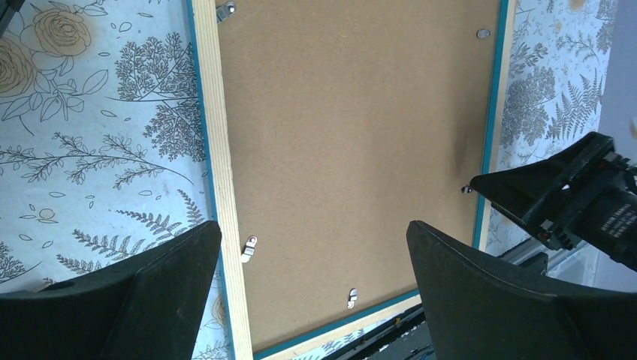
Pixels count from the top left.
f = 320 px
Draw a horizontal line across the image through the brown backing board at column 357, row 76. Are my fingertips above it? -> no
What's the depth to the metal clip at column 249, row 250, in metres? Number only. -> 0.280
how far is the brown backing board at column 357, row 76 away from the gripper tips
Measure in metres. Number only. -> 0.190
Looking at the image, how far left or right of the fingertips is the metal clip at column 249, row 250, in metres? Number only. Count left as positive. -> 0.060
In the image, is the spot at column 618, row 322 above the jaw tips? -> no
